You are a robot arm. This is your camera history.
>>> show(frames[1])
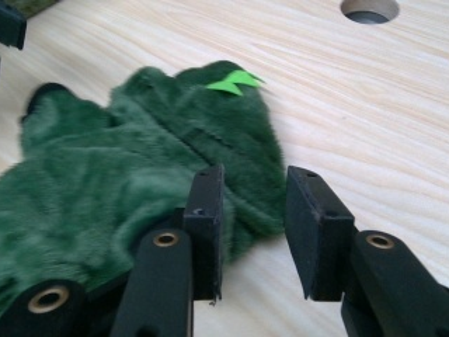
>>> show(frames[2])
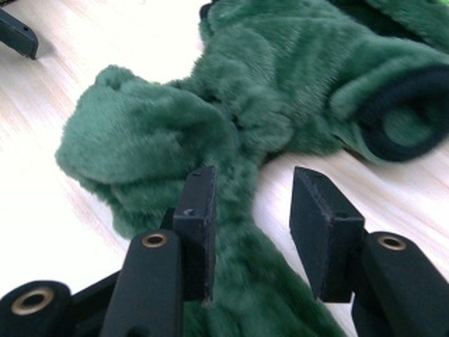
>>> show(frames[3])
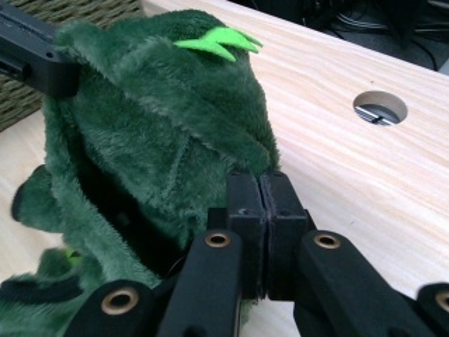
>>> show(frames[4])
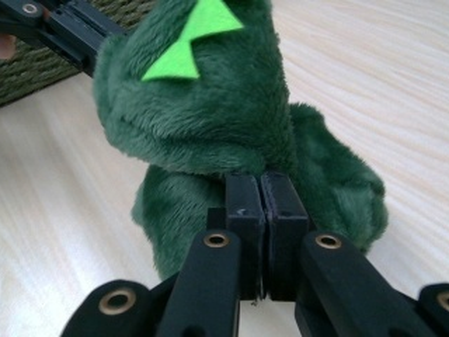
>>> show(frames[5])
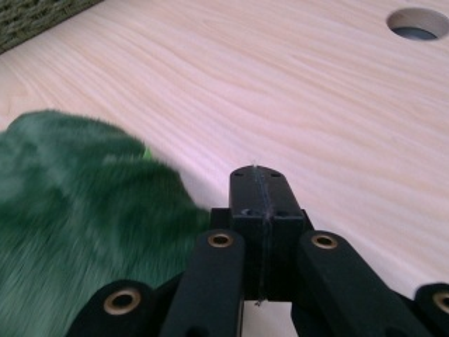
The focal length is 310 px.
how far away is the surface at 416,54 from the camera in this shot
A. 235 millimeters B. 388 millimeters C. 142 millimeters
A. 235 millimeters
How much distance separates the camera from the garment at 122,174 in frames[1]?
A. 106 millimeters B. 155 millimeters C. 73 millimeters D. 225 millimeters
B. 155 millimeters
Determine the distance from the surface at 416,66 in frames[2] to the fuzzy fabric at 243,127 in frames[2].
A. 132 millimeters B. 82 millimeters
B. 82 millimeters
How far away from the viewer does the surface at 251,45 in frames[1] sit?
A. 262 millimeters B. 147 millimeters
A. 262 millimeters
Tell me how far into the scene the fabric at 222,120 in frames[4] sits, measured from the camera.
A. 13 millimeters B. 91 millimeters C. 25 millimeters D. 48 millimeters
B. 91 millimeters
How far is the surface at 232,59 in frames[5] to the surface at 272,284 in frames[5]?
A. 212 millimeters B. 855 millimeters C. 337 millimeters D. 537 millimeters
A. 212 millimeters
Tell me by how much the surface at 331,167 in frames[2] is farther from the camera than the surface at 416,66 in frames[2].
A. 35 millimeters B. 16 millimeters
A. 35 millimeters
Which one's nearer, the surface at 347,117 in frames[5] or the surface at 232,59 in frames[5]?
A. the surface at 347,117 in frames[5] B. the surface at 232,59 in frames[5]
A. the surface at 347,117 in frames[5]
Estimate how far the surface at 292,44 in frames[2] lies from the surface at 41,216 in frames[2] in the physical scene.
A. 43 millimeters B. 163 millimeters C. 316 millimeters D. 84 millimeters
B. 163 millimeters
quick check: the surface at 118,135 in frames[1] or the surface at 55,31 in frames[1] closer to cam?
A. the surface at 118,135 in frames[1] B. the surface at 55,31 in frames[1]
A. the surface at 118,135 in frames[1]
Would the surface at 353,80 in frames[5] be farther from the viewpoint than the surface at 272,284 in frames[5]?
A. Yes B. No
A. Yes
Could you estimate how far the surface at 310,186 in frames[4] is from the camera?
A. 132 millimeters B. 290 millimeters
A. 132 millimeters
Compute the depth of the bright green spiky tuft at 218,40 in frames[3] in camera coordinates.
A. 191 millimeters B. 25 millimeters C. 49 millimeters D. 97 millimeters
D. 97 millimeters
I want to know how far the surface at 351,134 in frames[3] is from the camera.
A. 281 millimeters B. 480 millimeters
A. 281 millimeters
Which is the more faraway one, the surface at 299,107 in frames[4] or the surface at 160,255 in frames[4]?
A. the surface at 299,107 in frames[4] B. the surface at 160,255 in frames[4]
A. the surface at 299,107 in frames[4]
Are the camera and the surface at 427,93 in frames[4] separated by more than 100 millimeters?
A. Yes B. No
A. Yes
